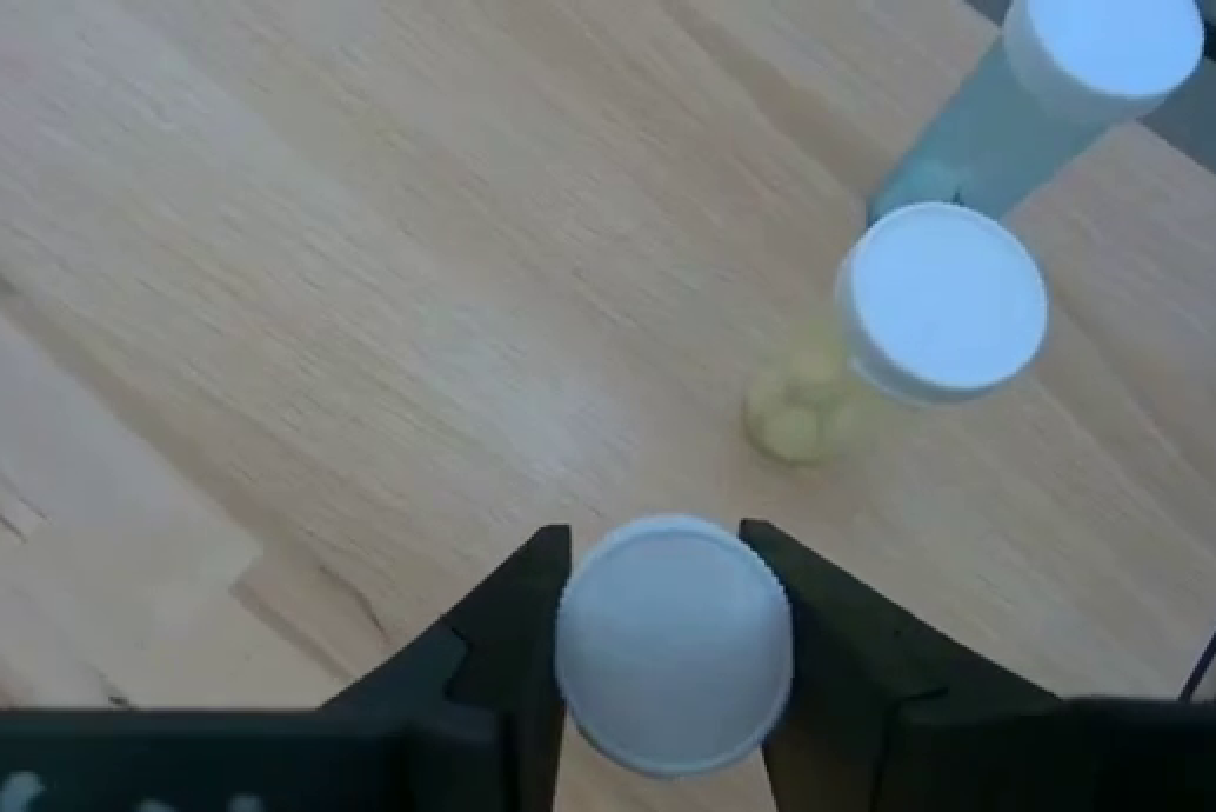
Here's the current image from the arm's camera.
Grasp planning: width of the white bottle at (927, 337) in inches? About 0.9 in.
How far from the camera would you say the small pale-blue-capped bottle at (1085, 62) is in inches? About 4.2 in.
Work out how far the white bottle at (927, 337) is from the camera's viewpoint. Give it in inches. About 3.7 in.
